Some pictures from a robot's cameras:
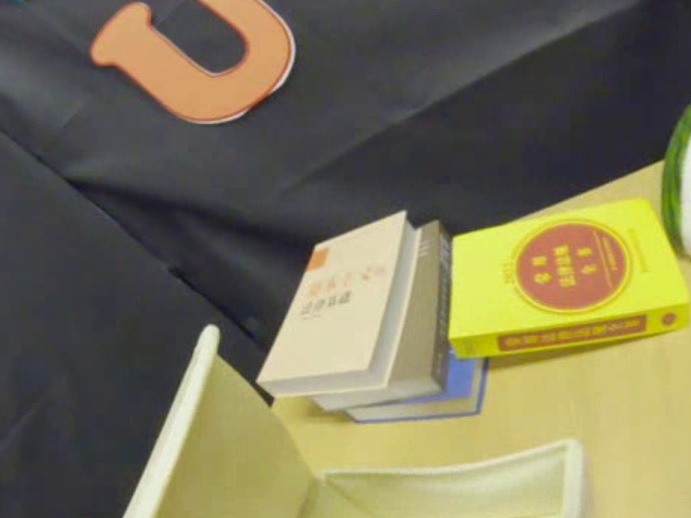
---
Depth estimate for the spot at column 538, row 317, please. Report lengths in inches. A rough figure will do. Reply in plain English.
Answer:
19 inches from the camera.
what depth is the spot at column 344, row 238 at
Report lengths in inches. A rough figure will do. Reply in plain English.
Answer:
Around 29 inches.
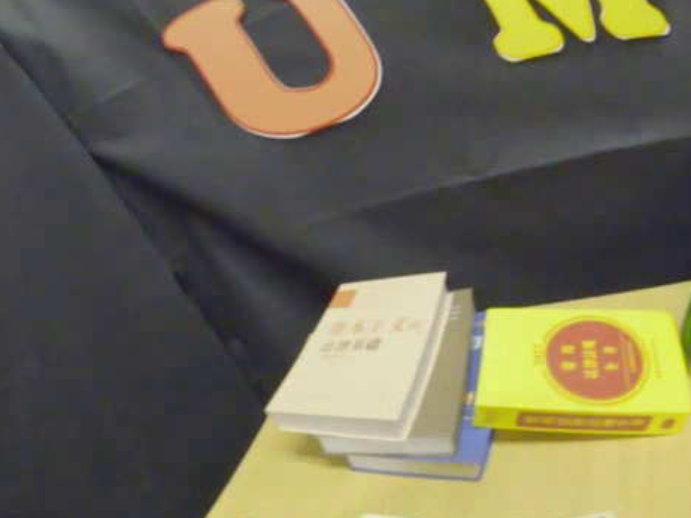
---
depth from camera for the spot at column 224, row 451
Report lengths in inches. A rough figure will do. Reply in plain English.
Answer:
It's 38 inches away.
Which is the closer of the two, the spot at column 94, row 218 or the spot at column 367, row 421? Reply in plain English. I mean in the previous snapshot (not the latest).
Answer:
The spot at column 367, row 421 sits closer.
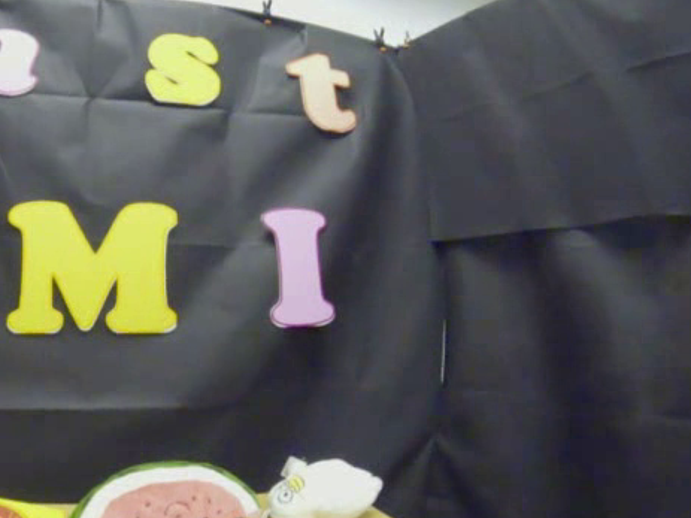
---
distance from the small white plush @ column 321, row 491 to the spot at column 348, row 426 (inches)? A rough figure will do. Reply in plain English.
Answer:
Somewhere around 17 inches.
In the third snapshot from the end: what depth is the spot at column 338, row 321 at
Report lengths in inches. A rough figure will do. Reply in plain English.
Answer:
Estimated at 23 inches.
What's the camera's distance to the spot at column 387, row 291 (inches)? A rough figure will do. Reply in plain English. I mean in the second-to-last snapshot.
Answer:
It's roughly 28 inches from the lens.
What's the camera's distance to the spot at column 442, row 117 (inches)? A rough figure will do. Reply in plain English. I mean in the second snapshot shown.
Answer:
Roughly 29 inches.
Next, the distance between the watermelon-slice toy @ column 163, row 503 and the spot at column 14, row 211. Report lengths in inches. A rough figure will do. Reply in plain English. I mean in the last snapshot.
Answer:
It's about 29 inches.
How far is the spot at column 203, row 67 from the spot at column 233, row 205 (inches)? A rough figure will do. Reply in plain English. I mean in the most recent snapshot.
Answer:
That's roughly 17 inches.
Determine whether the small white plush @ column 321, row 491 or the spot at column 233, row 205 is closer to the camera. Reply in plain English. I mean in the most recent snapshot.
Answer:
The nearer one is the small white plush @ column 321, row 491.
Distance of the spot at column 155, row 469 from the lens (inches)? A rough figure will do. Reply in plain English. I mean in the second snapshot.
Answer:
33 inches, roughly.
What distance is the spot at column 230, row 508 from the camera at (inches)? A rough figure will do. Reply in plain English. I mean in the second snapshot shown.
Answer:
It's about 20 inches away.
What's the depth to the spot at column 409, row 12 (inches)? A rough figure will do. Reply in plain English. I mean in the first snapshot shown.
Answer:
25 inches from the camera.
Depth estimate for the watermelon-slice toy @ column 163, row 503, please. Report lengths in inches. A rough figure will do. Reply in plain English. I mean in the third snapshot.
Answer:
23 inches from the camera.
